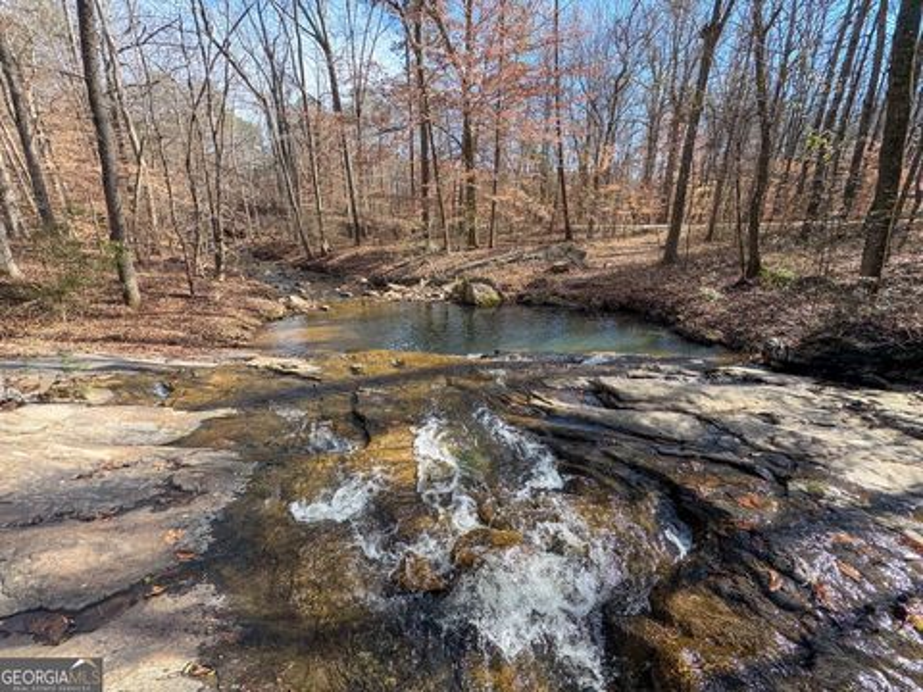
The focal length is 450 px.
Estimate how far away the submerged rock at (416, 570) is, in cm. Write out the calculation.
Opposite edges: (392, 581), (448, 581)
Actual span ≈ 39.2 cm
Span in pixels = 448 - 392 = 56 px
Distance = focal length · actual span / span in pixels = 450 · 39.2 / 56 = 315.0 cm
